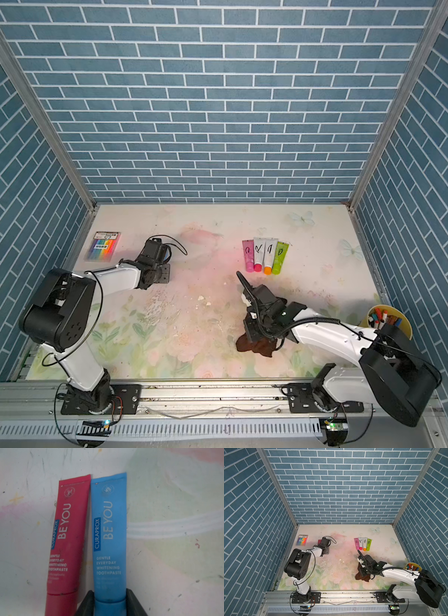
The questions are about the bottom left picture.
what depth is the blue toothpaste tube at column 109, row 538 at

3.6 in

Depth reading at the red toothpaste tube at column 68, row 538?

3.9 in

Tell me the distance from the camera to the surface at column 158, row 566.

4.0 in

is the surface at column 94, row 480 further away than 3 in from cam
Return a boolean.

true

